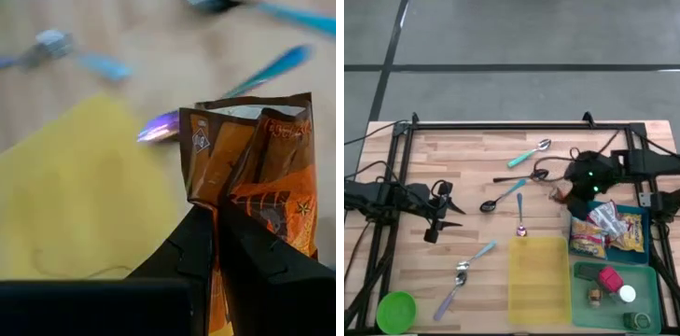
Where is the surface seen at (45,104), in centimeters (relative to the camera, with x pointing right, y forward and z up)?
(-16.1, 41.5, 8.5)

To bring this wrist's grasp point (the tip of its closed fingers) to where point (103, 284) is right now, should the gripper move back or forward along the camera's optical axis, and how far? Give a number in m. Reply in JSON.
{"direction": "back", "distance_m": 0.071}

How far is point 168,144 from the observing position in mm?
322

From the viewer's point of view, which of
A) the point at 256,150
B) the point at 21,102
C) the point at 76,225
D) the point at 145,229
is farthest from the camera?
the point at 21,102

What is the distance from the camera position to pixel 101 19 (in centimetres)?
39.3

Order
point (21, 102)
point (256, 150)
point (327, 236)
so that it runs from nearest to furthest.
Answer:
point (256, 150)
point (327, 236)
point (21, 102)

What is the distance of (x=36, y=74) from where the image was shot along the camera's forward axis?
43.2 centimetres

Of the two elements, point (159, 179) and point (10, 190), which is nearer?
point (159, 179)

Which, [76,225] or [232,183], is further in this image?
[76,225]

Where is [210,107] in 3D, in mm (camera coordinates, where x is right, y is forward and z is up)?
(14, 100, 20)

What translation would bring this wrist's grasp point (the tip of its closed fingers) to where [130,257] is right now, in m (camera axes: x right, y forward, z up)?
(-0.058, 0.214, -0.076)

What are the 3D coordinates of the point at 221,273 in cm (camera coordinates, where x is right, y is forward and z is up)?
(1.7, 9.3, -3.2)

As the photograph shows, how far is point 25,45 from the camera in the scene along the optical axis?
45.1 cm

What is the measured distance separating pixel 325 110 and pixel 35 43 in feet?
1.301

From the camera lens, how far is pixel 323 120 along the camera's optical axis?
257 mm

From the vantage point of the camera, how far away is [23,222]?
399mm

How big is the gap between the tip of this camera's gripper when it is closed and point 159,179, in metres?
0.215

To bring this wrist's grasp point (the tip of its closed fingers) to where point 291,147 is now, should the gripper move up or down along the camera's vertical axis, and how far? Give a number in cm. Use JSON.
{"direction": "up", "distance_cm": 2.5}

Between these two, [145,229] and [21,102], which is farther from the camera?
[21,102]

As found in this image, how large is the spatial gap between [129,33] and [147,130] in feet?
0.464

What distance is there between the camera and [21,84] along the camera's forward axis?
44.3cm

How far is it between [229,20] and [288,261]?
0.306 meters

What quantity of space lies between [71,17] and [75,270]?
1.073 feet

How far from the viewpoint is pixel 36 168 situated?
404 millimetres

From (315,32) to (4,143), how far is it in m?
0.412

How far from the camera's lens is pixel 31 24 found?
0.453 m

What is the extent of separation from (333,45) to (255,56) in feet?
0.232
